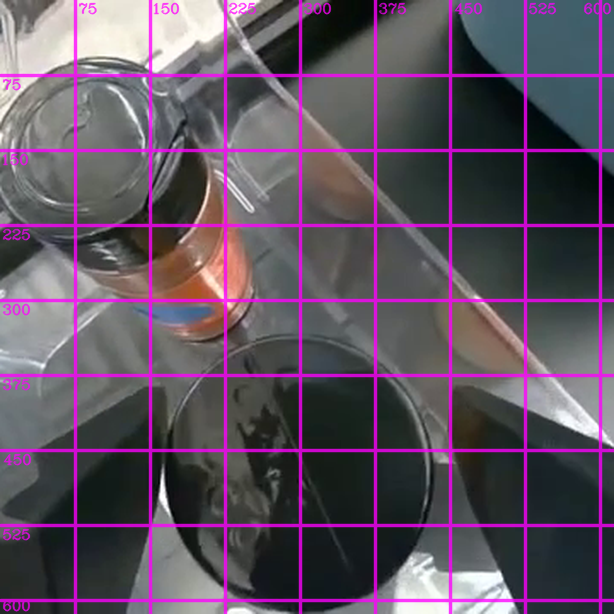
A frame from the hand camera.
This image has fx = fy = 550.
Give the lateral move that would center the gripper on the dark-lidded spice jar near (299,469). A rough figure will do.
Left: 4 millimeters.
